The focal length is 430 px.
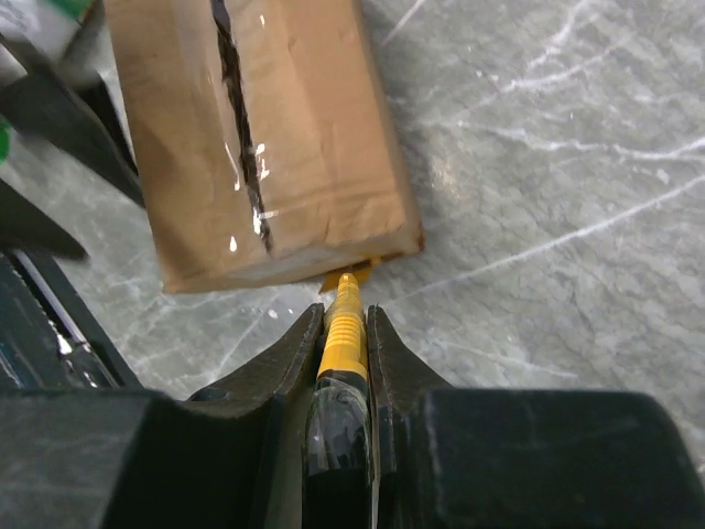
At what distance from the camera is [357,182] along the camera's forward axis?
17.7 centimetres

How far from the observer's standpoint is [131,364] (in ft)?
1.21

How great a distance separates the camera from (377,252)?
23.1 cm

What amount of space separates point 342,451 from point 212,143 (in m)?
0.15

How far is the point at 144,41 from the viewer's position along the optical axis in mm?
200

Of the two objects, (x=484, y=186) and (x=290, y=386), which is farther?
(x=484, y=186)

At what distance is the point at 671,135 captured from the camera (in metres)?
0.26

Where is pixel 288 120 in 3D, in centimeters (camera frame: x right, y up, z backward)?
(-3.1, 6.0, -18.3)

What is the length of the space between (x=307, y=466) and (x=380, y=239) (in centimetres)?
12.0

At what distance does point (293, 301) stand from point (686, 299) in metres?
0.26

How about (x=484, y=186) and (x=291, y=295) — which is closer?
(x=484, y=186)

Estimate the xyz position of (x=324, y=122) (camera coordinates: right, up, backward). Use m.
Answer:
(-0.015, 0.058, -0.180)

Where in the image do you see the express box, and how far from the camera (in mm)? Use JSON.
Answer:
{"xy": [263, 143], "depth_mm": 185}

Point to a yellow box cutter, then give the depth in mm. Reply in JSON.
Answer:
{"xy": [346, 330], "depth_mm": 118}

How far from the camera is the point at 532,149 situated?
0.28 meters

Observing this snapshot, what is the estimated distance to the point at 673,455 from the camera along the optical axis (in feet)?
0.10

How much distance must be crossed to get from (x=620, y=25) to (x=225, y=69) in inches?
9.73

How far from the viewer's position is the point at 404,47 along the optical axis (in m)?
0.31

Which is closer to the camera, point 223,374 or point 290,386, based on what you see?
point 290,386
